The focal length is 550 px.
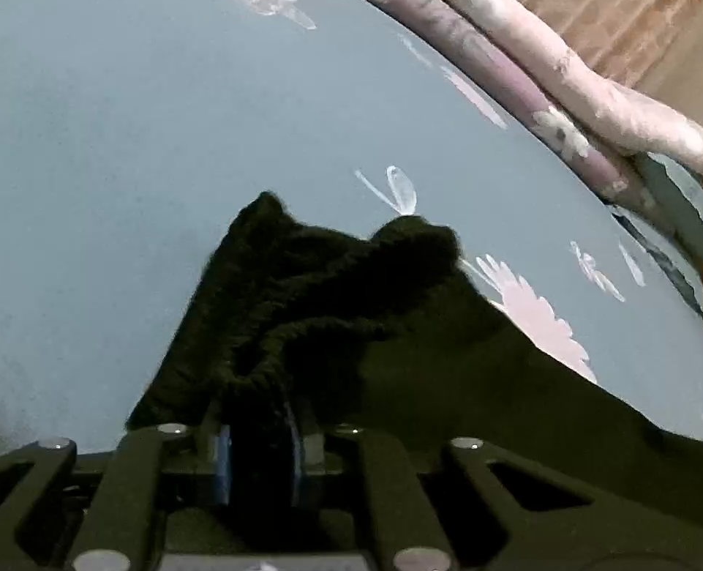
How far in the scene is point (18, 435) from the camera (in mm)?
127

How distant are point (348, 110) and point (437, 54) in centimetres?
64.8

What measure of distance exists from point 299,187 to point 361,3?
747mm

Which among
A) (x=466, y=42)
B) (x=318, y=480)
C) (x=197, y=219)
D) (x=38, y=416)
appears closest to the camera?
(x=318, y=480)

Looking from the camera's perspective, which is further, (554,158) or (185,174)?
(554,158)

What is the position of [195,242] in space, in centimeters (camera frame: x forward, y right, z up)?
(22.4, -6.6, 1.8)

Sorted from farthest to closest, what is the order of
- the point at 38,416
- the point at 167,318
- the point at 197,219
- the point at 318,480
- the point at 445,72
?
the point at 445,72 → the point at 197,219 → the point at 167,318 → the point at 38,416 → the point at 318,480

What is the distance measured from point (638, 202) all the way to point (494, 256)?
996mm

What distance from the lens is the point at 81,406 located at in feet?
0.48

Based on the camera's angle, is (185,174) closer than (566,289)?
Yes

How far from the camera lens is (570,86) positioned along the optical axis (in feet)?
3.59

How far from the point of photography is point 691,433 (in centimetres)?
55.9

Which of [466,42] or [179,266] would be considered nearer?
[179,266]

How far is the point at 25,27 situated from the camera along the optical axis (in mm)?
242

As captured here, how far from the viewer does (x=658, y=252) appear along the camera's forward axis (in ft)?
3.91

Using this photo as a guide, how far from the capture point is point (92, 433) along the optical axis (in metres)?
0.14

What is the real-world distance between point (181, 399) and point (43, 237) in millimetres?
83

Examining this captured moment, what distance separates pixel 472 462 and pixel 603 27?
272.3 cm

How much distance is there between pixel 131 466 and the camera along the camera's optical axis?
8.4 centimetres

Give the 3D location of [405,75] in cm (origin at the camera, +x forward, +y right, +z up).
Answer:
(67.1, 7.7, 27.0)

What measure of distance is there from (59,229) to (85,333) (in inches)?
1.81

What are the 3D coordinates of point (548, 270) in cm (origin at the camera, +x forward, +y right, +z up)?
(52.4, 19.9, 1.4)

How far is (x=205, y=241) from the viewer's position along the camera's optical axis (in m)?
0.23
